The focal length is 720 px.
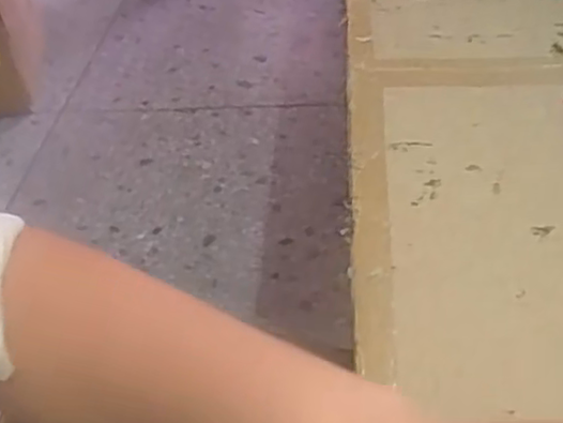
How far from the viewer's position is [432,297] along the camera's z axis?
380 mm

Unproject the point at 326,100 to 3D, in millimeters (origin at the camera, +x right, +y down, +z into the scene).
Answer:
(112, -274, 1746)

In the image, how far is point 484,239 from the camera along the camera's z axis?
0.405 m

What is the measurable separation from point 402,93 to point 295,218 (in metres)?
1.023

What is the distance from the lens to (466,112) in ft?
1.633

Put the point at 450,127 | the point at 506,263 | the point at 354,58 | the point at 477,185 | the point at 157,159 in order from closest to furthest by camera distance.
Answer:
the point at 506,263, the point at 477,185, the point at 450,127, the point at 354,58, the point at 157,159

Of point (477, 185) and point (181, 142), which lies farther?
point (181, 142)

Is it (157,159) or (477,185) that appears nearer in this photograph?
(477,185)

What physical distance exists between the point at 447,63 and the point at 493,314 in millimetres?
247

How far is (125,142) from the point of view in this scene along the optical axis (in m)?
1.748

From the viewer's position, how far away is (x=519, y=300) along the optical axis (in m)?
0.372

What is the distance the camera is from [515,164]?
450 mm

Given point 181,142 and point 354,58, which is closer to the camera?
point 354,58

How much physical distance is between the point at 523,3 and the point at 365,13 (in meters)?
0.136

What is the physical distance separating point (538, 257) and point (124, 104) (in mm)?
1555

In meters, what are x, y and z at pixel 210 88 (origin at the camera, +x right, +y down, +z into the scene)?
(-0.183, -0.318, 1.837)

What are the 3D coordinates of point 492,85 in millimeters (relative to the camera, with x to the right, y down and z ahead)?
(157, -94, 523)

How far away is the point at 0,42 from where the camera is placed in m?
1.713

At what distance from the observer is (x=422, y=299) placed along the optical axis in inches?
14.98

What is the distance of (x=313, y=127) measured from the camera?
1726 mm

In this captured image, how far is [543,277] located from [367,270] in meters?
0.093

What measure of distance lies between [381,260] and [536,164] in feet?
0.428

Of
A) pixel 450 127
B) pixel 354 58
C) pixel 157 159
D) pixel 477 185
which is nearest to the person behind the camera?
pixel 477 185
